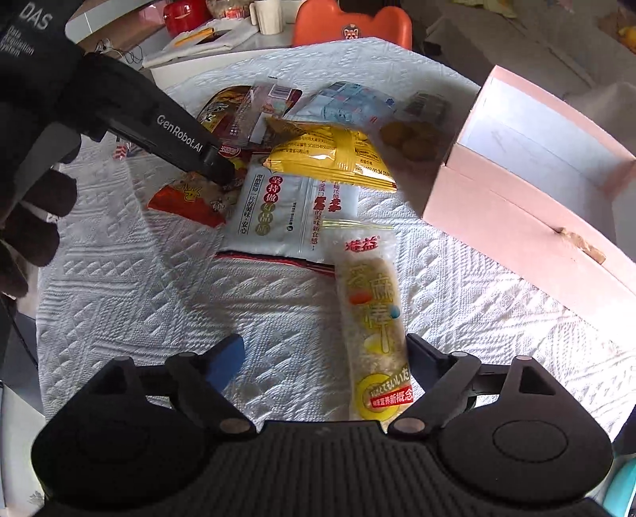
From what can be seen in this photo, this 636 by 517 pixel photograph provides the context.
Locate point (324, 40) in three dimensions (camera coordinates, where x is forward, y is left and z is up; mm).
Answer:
(575, -6, 569)

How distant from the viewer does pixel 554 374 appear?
0.456ft

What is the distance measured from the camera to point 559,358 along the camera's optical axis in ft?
0.470

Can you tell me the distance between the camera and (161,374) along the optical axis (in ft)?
0.255

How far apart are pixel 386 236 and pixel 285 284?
2.74 inches

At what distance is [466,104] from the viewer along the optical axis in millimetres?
282

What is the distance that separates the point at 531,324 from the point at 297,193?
17.8 cm

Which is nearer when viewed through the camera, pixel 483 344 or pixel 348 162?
pixel 483 344

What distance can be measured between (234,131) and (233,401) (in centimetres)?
21.0

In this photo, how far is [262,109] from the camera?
246mm

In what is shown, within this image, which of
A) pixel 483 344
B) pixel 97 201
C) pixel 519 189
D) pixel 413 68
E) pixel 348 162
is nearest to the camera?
pixel 519 189

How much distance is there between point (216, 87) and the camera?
0.996 ft

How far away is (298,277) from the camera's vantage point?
175mm

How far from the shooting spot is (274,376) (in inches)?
5.88

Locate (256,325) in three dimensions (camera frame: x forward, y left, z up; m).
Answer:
(0.162, 0.038, -0.032)

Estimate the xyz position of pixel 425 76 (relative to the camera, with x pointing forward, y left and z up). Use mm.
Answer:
(320, -140, 262)

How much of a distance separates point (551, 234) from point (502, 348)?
7.4 centimetres

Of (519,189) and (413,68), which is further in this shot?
(413,68)

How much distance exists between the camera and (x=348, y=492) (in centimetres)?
3.9

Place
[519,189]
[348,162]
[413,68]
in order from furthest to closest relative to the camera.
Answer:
1. [413,68]
2. [348,162]
3. [519,189]

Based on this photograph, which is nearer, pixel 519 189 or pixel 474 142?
pixel 519 189

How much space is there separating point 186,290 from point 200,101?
247 millimetres

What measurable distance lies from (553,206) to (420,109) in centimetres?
17.9
